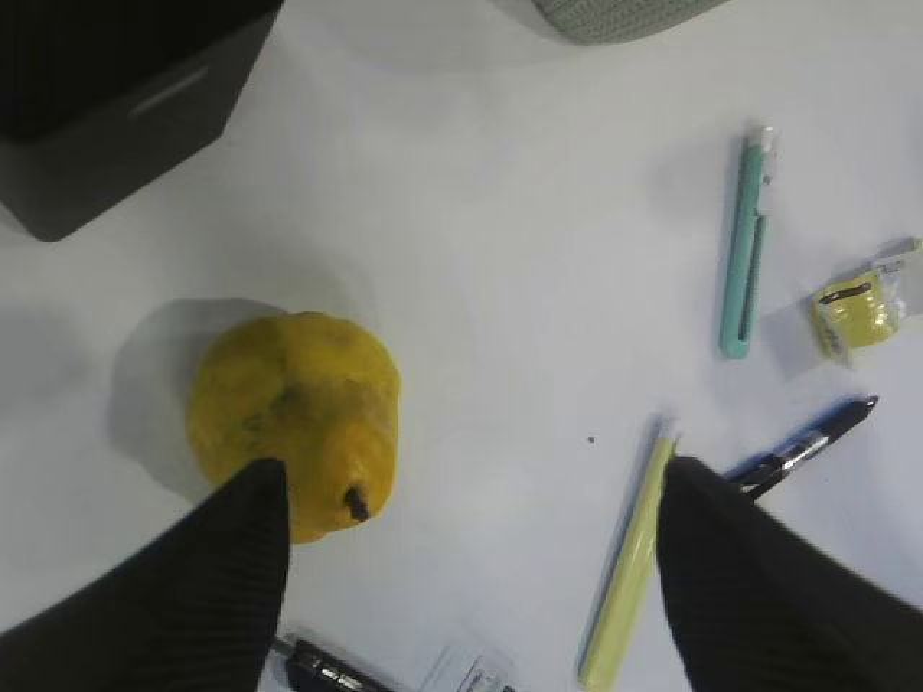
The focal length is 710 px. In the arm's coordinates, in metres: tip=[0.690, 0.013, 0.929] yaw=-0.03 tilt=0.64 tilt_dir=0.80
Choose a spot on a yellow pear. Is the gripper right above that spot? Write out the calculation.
Yellow pear: pixel (299, 389)
Going straight down, the gripper lands at: (351, 466)
Error right in the image: about -0.009 m
Error up in the image: about 0.019 m
Image right, in the arm's axes = (cos(yaw), sin(yaw)) = (cos(-0.03), sin(-0.03)) = (1.000, -0.030)
Image up, in the arm's axes = (-sin(yaw), cos(yaw)) = (0.030, 1.000)
Move = error right * image right + error up * image up = -0.009 * (1.000, -0.030) + 0.019 * (0.030, 1.000) = (-0.008, 0.019) m
Goal = tip + move = (0.690, 0.013) + (-0.008, 0.019) = (0.682, 0.032) m
Distance to move = sqrt((-0.008)^2 + 0.019^2) = 0.021 m
Lined up (within 0.02 m)? 0.021 >= 0.02, so no
